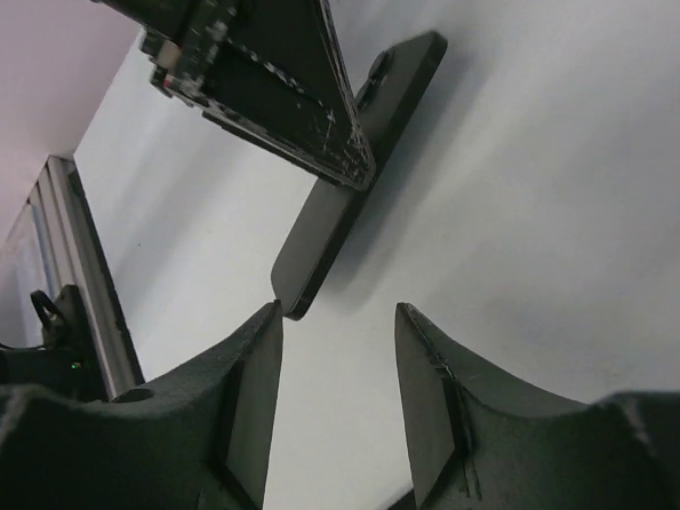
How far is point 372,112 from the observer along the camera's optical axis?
22.3cm

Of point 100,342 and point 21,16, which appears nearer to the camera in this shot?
point 100,342

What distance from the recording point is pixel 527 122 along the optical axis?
200 millimetres

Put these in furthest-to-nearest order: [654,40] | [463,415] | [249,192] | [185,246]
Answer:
[185,246]
[249,192]
[654,40]
[463,415]

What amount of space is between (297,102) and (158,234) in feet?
0.801

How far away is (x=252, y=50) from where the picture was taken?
0.167 meters

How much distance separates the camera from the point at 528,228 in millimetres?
191

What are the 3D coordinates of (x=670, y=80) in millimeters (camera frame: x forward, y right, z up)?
(168, 126, 66)

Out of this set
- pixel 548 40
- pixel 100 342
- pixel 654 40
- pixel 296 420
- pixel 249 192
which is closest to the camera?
pixel 654 40

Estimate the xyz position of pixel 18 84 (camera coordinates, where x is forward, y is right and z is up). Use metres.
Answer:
(0.485, -0.349, 0.186)

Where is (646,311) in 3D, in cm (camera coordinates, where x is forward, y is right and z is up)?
(16.0, 11.1, -2.1)

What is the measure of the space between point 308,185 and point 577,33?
0.519 feet

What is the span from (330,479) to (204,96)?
19.1 cm

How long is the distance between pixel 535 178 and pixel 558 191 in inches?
0.45

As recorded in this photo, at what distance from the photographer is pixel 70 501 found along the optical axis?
39 millimetres

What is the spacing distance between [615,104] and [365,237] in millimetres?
128

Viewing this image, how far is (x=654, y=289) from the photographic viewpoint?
16.0 centimetres

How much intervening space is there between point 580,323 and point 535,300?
0.062 ft

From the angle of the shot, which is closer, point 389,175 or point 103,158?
point 389,175

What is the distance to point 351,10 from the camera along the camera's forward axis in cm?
28.3

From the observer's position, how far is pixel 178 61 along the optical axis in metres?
0.152

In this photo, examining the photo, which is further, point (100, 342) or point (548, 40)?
point (100, 342)

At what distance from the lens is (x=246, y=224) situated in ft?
1.008
